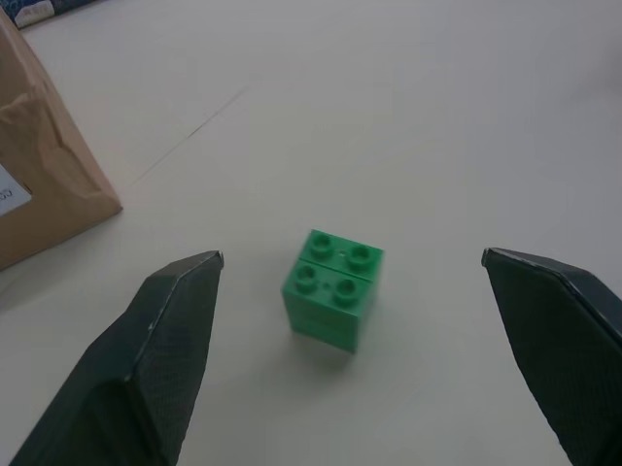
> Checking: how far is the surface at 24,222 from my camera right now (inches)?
7.9 inches
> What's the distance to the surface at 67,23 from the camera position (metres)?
0.395 metres
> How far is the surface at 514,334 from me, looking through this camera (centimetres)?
8.4 centimetres
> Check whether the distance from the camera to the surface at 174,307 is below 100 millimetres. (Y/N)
Y
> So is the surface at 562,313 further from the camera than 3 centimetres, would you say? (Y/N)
Y
